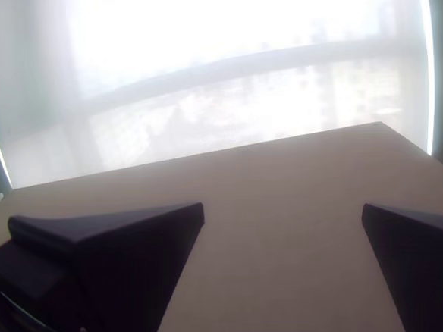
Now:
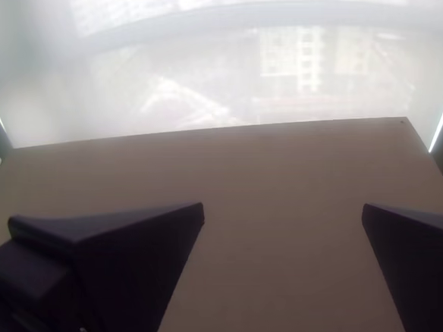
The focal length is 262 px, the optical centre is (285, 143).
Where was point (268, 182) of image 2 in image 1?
[244, 181]
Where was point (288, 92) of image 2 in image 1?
[272, 135]
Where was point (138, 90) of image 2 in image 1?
[136, 147]
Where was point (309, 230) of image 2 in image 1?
[282, 207]
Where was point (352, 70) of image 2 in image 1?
[327, 103]
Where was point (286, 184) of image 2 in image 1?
[260, 180]
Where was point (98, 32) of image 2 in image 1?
[100, 92]
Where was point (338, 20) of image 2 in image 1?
[304, 57]
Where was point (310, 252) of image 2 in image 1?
[282, 224]
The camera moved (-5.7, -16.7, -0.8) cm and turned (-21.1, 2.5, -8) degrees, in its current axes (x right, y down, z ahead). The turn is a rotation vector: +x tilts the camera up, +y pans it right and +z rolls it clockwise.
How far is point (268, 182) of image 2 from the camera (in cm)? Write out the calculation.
Same point in image 1: (244, 181)
Lens distortion: small
With the camera's turn undone = (244, 181) rotated by (21.1, -2.5, 8) degrees = (233, 76)
Shift in y = 76 − 182 = -106 px
Pixels from centre = 76 − 143 = -67 px
Depth = (focal length × move down − pixels from centre × move ahead) / shift = (262 × (-16.7) − (-67) × (-0.8)) / (-106) = (-4375.4 − 53.6) / (-106) = -4429 / (-106) = 41.8 cm
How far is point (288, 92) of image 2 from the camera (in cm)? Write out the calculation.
Same point in image 1: (272, 135)
Lens distortion: small
With the camera's turn undone = (272, 135) rotated by (21.1, -2.5, 8) degrees = (267, 30)
Shift in y = 30 − 92 = -62 px
Pixels from centre = 30 − 143 = -113 px
Depth = (focal length × move down − pixels from centre × move ahead) / shift = (262 × (-16.7) − (-113) × (-0.8)) / (-62) = (-4375.4 − 90.4) / (-62) = -4465.8 / (-62) = 72.0 cm
